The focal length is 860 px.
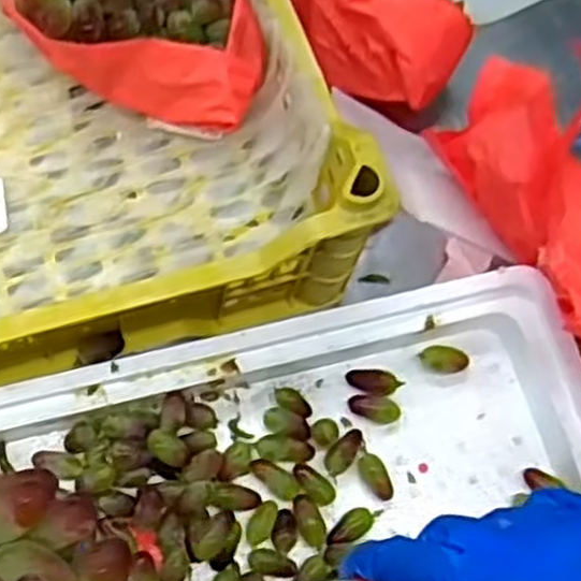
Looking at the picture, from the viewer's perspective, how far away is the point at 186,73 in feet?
1.777

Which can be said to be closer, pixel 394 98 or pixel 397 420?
pixel 397 420

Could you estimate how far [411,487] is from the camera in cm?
54.9

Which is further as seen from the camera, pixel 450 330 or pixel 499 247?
pixel 499 247

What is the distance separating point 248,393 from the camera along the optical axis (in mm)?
558

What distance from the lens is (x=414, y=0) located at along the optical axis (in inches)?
24.67

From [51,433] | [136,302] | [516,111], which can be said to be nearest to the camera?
[136,302]

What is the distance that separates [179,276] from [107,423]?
104 mm

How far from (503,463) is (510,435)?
20 mm

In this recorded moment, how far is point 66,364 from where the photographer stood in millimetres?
535

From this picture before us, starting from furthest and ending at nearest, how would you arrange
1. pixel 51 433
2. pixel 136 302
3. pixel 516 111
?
pixel 516 111
pixel 51 433
pixel 136 302

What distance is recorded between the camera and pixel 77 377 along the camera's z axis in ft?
1.664

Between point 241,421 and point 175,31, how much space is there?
0.247 meters

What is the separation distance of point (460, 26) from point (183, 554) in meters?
0.402

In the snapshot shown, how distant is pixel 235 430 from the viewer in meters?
0.546

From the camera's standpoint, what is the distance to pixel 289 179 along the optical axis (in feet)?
1.835

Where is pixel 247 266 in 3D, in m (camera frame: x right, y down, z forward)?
(-0.026, -0.013, 0.496)

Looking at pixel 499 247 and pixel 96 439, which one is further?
pixel 499 247

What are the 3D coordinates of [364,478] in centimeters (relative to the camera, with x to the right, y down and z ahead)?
(4.4, 11.7, 53.8)

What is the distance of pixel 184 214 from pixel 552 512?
340 mm

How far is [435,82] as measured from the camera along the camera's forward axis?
63.7 cm

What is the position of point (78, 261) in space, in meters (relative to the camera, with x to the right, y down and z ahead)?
(-0.136, -0.018, 0.538)

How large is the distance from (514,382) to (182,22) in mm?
312
